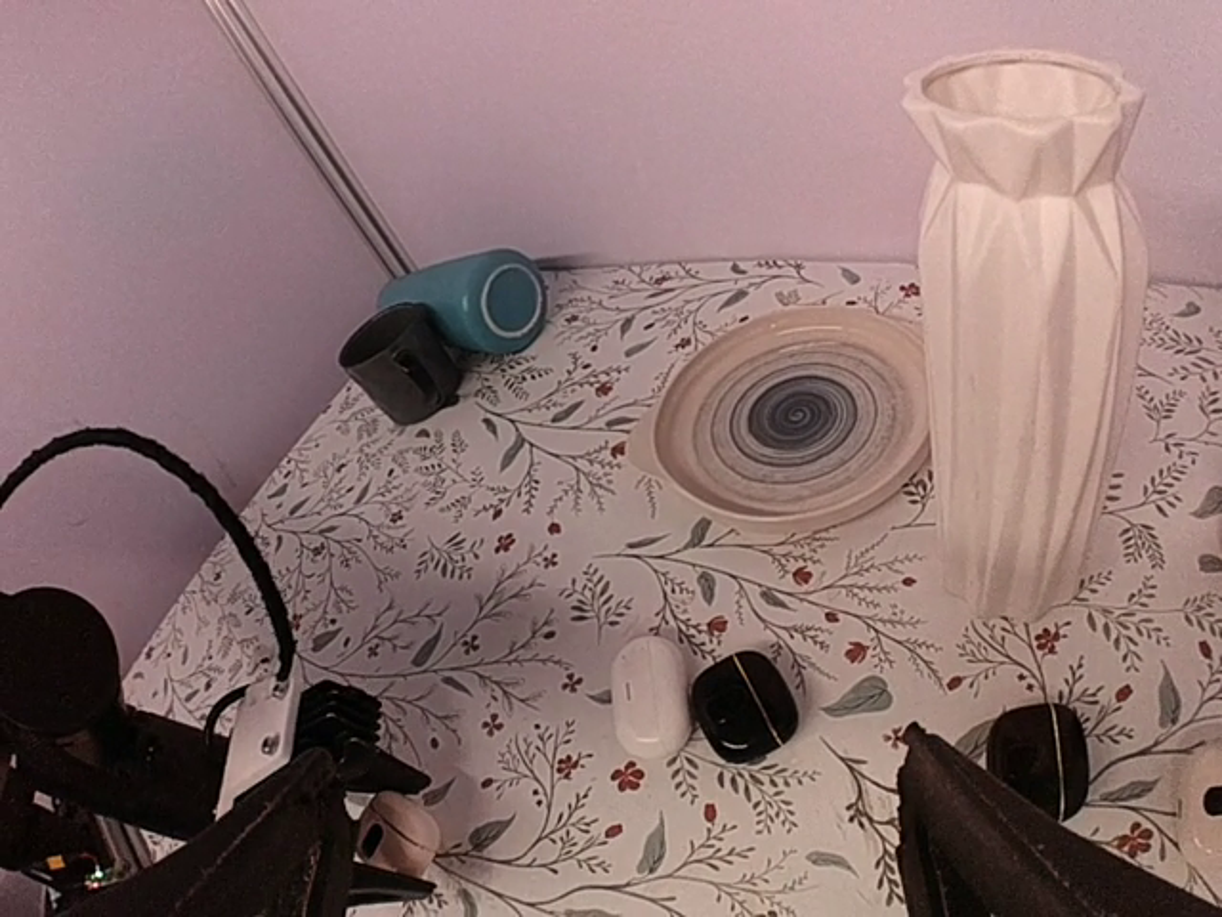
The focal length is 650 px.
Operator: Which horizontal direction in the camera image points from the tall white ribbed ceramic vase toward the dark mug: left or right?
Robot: left
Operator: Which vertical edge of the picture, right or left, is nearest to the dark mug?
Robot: left
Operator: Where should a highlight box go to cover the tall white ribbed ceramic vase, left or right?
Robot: right
